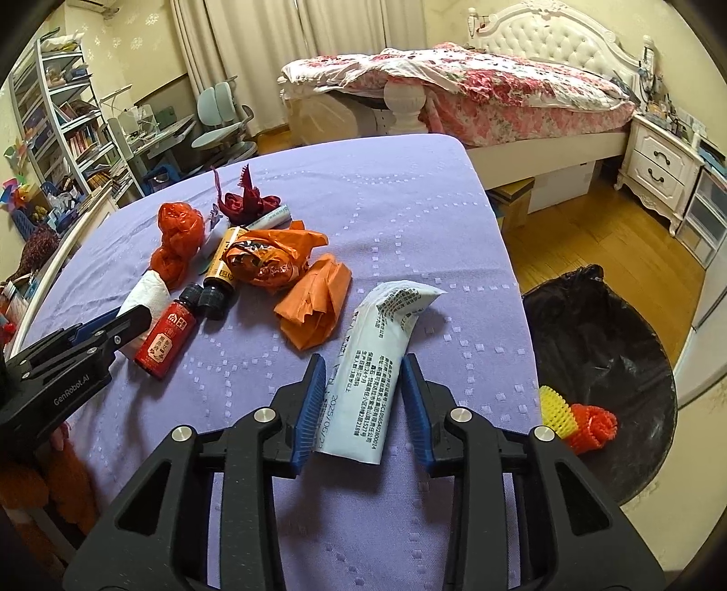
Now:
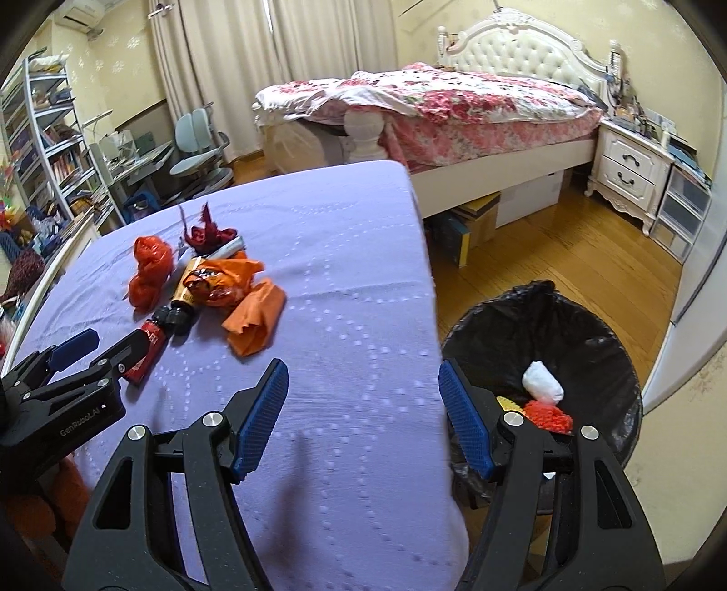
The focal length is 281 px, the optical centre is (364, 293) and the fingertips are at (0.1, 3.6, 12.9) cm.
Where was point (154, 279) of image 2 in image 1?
[181, 252]
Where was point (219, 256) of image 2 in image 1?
[261, 227]
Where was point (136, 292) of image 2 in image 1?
[160, 267]
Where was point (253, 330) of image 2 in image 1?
[318, 318]
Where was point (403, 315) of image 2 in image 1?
[495, 307]
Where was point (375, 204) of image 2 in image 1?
[440, 178]
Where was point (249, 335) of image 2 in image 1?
[312, 324]
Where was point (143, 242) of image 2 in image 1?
[170, 209]
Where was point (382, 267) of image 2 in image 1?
[463, 249]
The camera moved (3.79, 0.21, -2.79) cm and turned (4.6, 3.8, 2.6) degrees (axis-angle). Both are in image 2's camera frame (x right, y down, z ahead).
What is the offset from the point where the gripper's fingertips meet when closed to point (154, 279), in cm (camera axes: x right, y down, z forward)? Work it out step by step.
In image 1: (181, 252)
Lens distortion: too large to triangulate
Estimated depth ≈ 21.3 cm
Right of the camera ≈ -20.2 cm
Down from the camera ≈ -1.3 cm
Offset = (right, down, depth) - fingertips = (-20.2, -1.3, 21.3) - (0.1, 3.6, 12.9) = (-20.3, -4.9, 8.4) cm
Between the fingers? no
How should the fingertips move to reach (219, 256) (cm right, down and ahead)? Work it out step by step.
In image 1: (261, 227)
Lens distortion: too large to triangulate
Estimated depth ≈ 24.1 cm
Right of the camera ≈ -13.9 cm
Down from the camera ≈ -3.5 cm
Offset = (right, down, depth) - fingertips = (-13.9, -3.5, 24.1) - (0.1, 3.6, 12.9) = (-14.0, -7.1, 11.2) cm
Between the fingers? no
